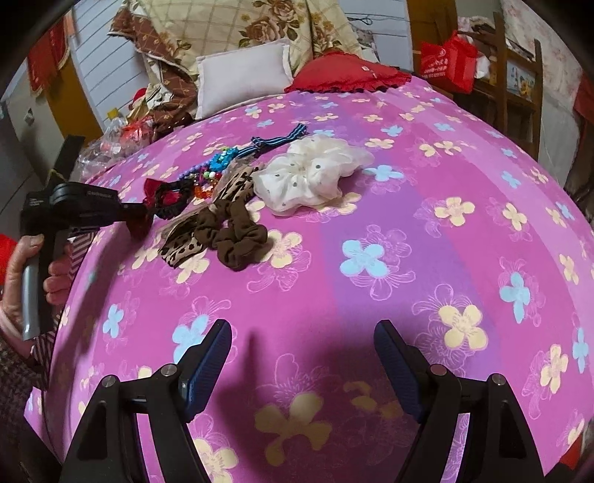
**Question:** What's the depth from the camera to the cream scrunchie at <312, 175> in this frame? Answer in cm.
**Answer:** The cream scrunchie at <312, 175> sits about 18.7 cm away.

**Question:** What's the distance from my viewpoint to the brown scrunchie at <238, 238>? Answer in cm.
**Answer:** The depth is 18.0 cm.

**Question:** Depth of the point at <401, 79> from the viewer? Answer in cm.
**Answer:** I'd say 46.6 cm.

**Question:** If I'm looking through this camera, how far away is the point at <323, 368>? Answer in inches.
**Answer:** Estimated at 5.0 in.

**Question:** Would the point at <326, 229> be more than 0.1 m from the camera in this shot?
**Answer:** yep

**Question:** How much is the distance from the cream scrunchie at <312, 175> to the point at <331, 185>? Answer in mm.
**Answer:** Somewhere around 19 mm.

